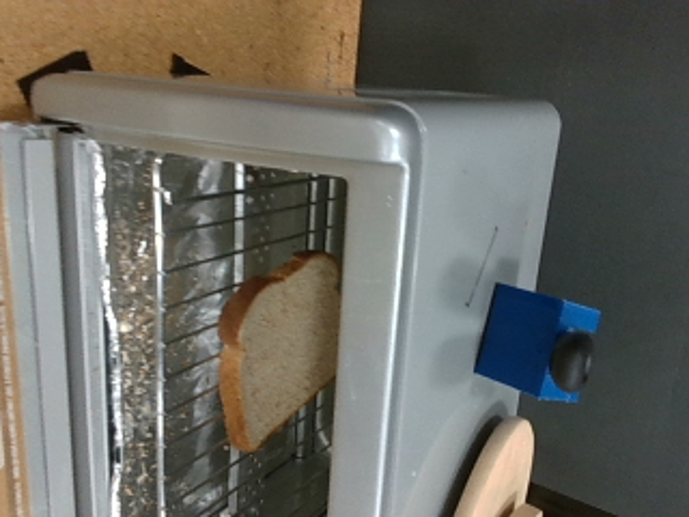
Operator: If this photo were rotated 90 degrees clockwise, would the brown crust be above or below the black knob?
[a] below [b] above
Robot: [b]
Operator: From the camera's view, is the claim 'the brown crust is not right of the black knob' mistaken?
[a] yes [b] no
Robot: [b]
